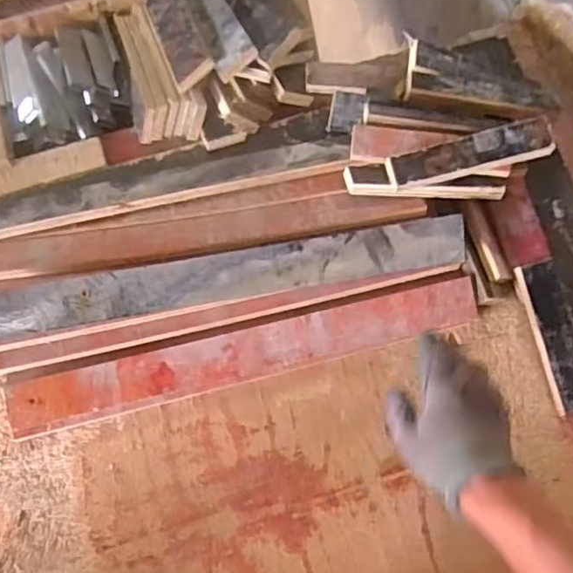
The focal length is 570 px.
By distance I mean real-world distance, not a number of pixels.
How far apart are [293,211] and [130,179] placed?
191 mm

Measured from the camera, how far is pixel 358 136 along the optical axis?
66.1 centimetres

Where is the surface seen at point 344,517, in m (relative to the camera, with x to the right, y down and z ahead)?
(0.062, 0.242, 0.579)

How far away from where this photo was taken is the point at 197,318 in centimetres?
60.9

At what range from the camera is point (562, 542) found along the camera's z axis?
38.6 cm

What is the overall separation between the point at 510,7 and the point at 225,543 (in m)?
0.79

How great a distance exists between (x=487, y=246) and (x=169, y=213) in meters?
0.36

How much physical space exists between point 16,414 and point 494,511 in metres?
0.46

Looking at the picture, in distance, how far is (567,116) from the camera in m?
0.83

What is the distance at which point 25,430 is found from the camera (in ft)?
1.87

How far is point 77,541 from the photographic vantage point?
1.793 ft

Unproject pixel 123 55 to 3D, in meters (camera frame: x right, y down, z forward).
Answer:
(-0.205, -0.281, 0.758)

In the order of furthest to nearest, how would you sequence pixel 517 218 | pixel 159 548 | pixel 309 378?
pixel 517 218 → pixel 309 378 → pixel 159 548

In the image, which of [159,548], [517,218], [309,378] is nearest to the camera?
[159,548]

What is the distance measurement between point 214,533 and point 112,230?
348 millimetres

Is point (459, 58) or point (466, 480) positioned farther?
point (459, 58)

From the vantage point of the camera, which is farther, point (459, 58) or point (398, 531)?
point (459, 58)

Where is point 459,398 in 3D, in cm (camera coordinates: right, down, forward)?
(13.9, 9.2, 47.4)

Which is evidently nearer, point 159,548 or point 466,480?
point 466,480

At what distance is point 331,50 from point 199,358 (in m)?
1.02

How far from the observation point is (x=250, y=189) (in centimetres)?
67.0

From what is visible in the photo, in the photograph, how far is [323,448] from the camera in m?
0.61

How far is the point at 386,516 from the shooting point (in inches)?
23.04
